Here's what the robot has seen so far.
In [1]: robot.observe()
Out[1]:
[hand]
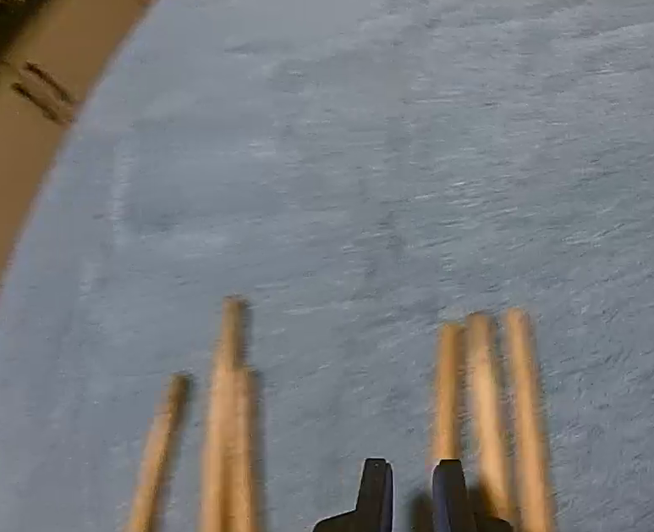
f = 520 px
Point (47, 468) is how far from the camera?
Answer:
21.2cm
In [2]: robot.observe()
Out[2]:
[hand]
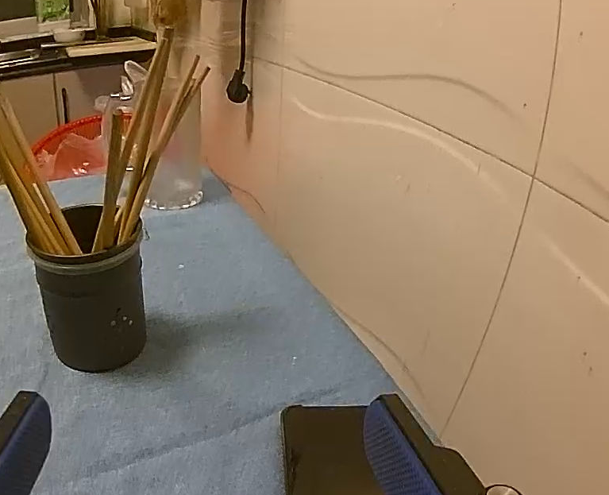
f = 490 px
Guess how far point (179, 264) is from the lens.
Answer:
46.2cm
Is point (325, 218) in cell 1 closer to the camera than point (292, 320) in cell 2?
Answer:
yes
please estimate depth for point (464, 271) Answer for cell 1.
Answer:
15.5cm
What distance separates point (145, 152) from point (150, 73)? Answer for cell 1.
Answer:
10.2cm
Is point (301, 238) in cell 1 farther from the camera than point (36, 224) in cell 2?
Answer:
no
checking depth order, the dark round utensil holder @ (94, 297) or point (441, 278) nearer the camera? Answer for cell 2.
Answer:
the dark round utensil holder @ (94, 297)
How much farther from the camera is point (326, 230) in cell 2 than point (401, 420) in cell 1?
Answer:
49.2cm
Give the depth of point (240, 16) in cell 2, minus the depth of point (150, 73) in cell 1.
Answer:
42.3cm
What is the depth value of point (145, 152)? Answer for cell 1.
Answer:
28.9cm
